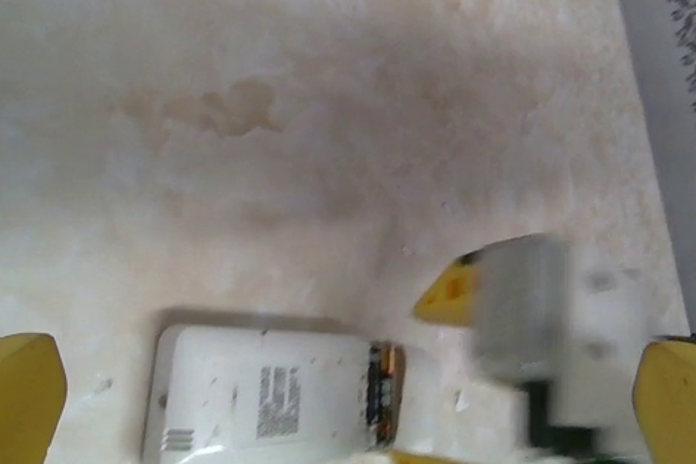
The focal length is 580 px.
Query: Suppose a pointer is wrongly resting on the batteries at (384, 394) instead of the remote at (259, 402). To fix it, should it slide left or right in the picture?
Result: left
Query: The arm sets a ruler down so it separates the remote at (259, 402) from the batteries at (384, 394). Which side of the ruler is the batteries at (384, 394) on in the image, left or right?
Result: right
